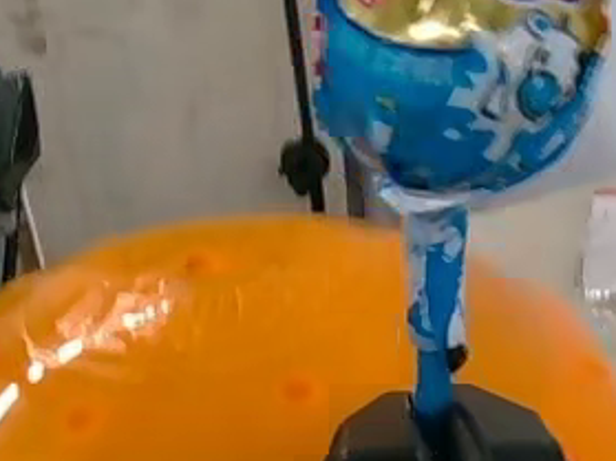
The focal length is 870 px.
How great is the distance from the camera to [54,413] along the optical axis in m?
0.15

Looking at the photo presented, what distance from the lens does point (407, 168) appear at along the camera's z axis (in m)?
0.09

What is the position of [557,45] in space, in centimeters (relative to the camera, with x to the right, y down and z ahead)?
(2.5, -1.9, 8.9)

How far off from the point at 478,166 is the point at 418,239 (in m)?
0.01

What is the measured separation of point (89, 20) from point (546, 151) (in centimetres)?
93.3

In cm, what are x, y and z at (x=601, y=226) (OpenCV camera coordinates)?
(21.8, -0.4, 63.6)

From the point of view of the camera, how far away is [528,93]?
0.290 ft

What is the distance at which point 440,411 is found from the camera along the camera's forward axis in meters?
0.09

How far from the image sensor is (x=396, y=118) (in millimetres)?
90

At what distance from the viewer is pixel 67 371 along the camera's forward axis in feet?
0.53

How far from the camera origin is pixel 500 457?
0.245 ft

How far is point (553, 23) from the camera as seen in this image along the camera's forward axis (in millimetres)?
89

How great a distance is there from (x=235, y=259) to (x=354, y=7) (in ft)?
0.32

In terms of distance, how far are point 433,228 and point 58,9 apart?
0.93 m

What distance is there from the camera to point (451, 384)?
0.09m

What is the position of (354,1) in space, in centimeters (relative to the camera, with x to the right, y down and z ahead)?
(0.5, -2.4, 9.5)
